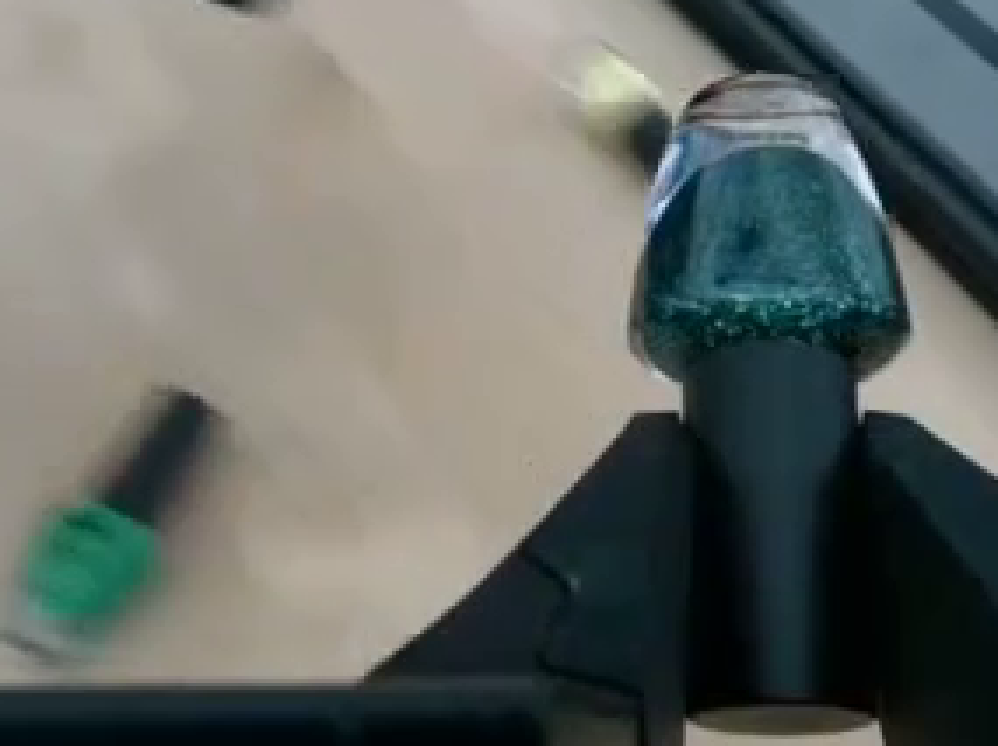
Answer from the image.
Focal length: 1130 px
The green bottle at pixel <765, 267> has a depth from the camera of 0.104 m.
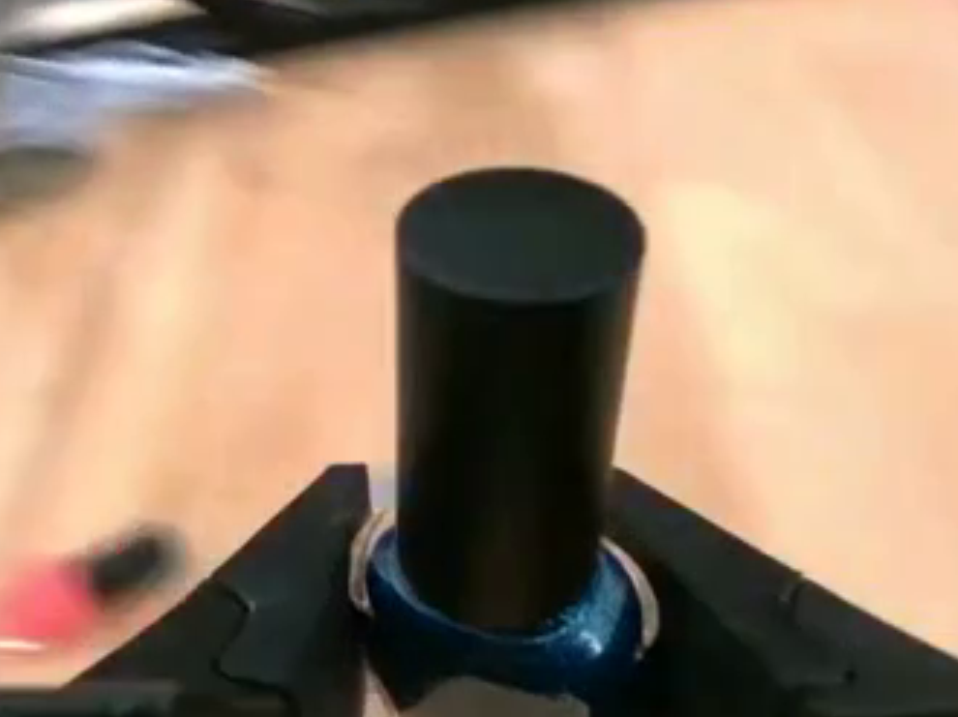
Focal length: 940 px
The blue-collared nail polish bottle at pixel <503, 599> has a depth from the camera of 0.073 m.
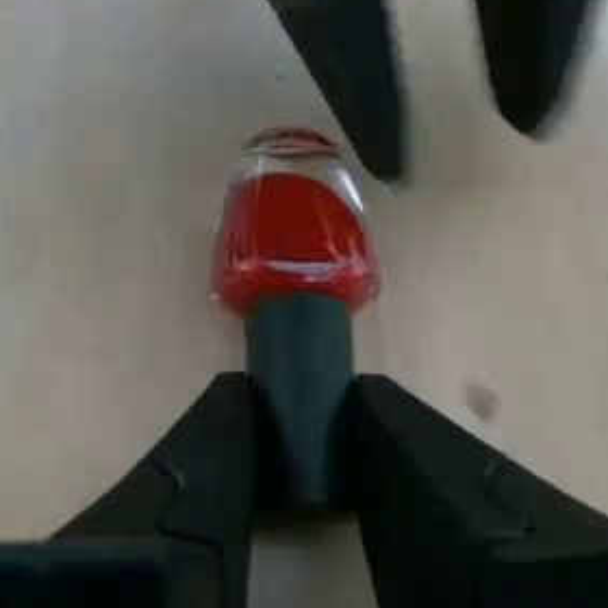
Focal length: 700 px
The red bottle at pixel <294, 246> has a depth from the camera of 0.097 m.
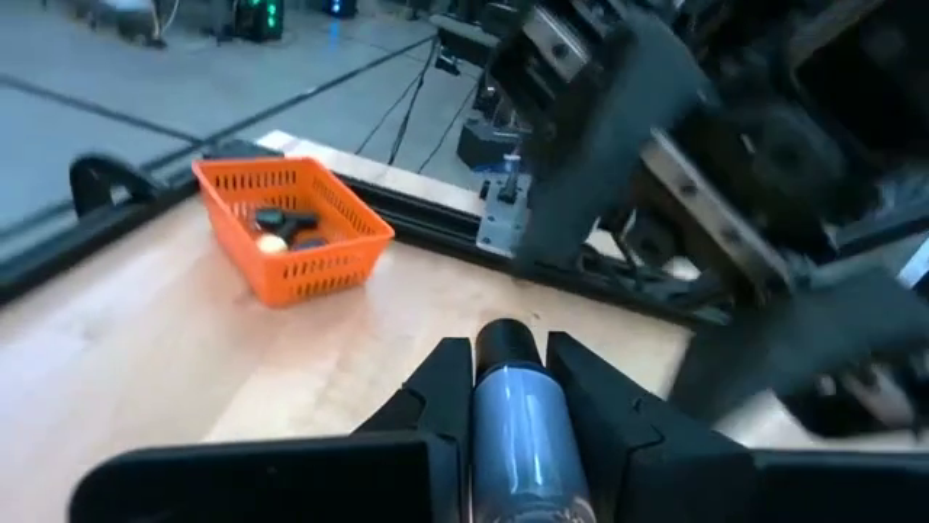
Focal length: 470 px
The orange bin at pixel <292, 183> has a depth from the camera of 0.458 m.
